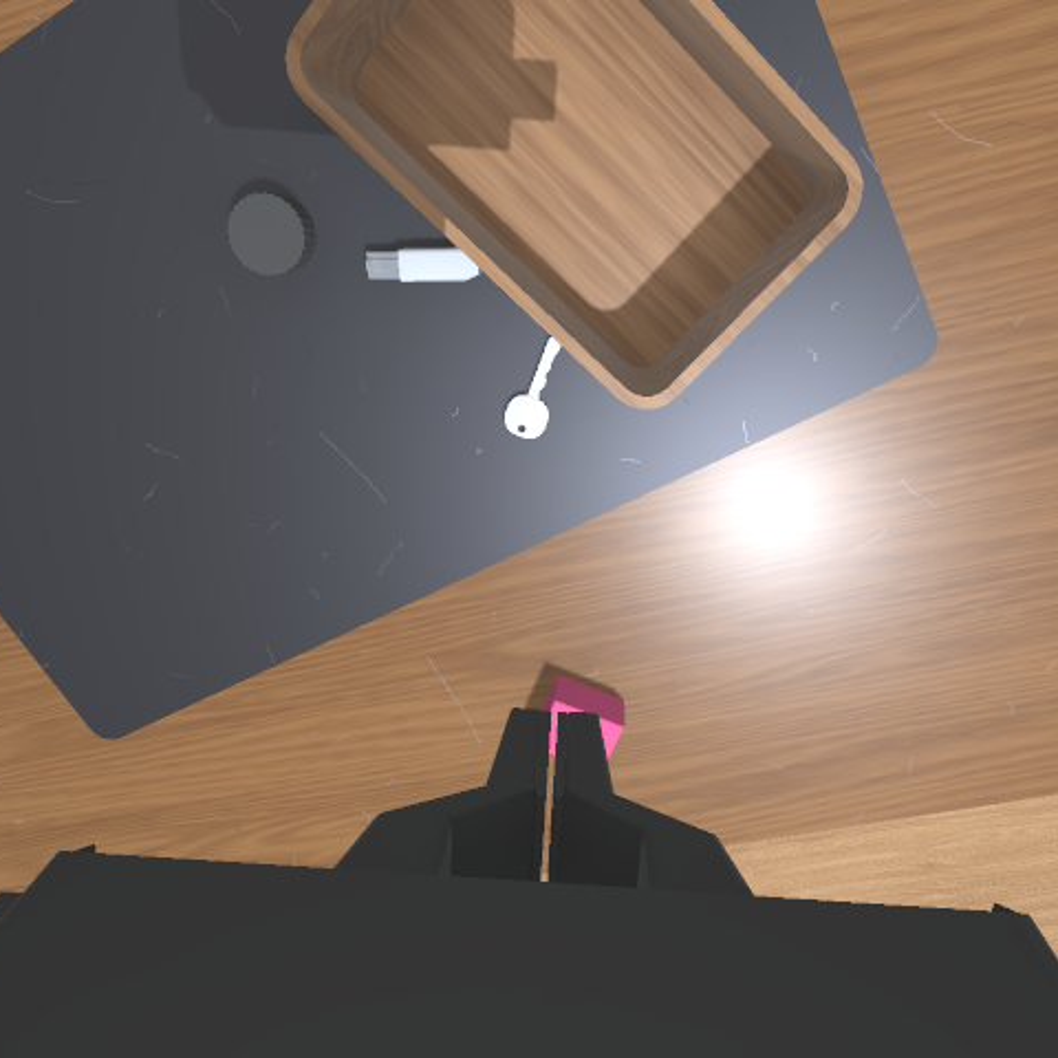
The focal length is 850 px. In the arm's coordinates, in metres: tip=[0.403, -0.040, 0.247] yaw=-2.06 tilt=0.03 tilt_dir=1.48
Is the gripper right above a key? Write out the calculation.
Key: pixel (532, 404)
Where the gripper would land: (592, 410)
Error right in the picture ≈ -0.030 m
Error up in the picture ≈ 0.001 m
Picture right, in the arm's axes = (cos(yaw), sin(yaw)) = (cos(-2.06), sin(-2.06)) = (-0.470, -0.883)
Picture up, in the arm's axes = (-sin(yaw), cos(yaw)) = (0.883, -0.470)
Move = error right × picture right + error up × picture up = -0.030 × (-0.470, -0.883) + 0.001 × (0.883, -0.470) = (0.015, 0.026) m
Target = tip + move = (0.403, -0.040) + (0.015, 0.026) = (0.418, -0.014) m
Distance to move = √(0.015² + 0.026²) = 0.030 m
Lined up (within 0.02 m)? 0.030 ≥ 0.02, so no
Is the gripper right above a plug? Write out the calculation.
Plug: pixel (422, 265)
Where the gripper would land: (592, 410)
Error right in the picture ≈ -0.082 m
Error up in the picture ≈ 0.063 m
Picture right, in the arm's axes = (cos(yaw), sin(yaw)) = (cos(-2.06), sin(-2.06)) = (-0.470, -0.883)
Picture up, in the arm's axes = (-sin(yaw), cos(yaw)) = (0.883, -0.470)
Move = error right × picture right + error up × picture up = -0.082 × (-0.470, -0.883) + 0.063 × (0.883, -0.470) = (0.094, 0.043) m
Target = tip + move = (0.403, -0.040) + (0.094, 0.043) = (0.497, 0.003) m
Distance to move = √(0.094² + 0.043²) = 0.103 m
Lined up (within 0.02 m)? 0.103 ≥ 0.02, so no
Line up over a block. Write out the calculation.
Block: pixel (585, 699)
Where the gripper would land: (592, 410)
Error right in the picture ≈ 0.008 m
Error up in the picture ≈ -0.155 m
Picture right, in the arm's axes = (cos(yaw), sin(yaw)) = (cos(-2.06), sin(-2.06)) = (-0.470, -0.883)
Picture up, in the arm's axes = (-sin(yaw), cos(yaw)) = (0.883, -0.470)
Move = error right × picture right + error up × picture up = 0.008 × (-0.470, -0.883) + (-0.155) × (0.883, -0.470) = (-0.141, 0.066) m
Target = tip + move = (0.403, -0.040) + (-0.141, 0.066) = (0.262, 0.026) m
Distance to move = √((-0.141)² + 0.066²) = 0.156 m
Lined up already (within 0.02 m)? 0.156 ≥ 0.02, so no
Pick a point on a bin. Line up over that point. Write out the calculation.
Bin: pixel (591, 164)
Where the gripper would land: (592, 410)
Error right in the picture ≈ -0.009 m
Error up in the picture ≈ 0.111 m
Picture right, in the arm's axes = (cos(yaw), sin(yaw)) = (cos(-2.06), sin(-2.06)) = (-0.470, -0.883)
Picture up, in the arm's axes = (-sin(yaw), cos(yaw)) = (0.883, -0.470)
Move = error right × picture right + error up × picture up = -0.009 × (-0.470, -0.883) + 0.111 × (0.883, -0.470) = (0.102, -0.044) m
Target = tip + move = (0.403, -0.040) + (0.102, -0.044) = (0.505, -0.084) m
Distance to move = √(0.102² + (-0.044)²) = 0.111 m
Lined up already (within 0.02 m)? 0.111 ≥ 0.02, so no
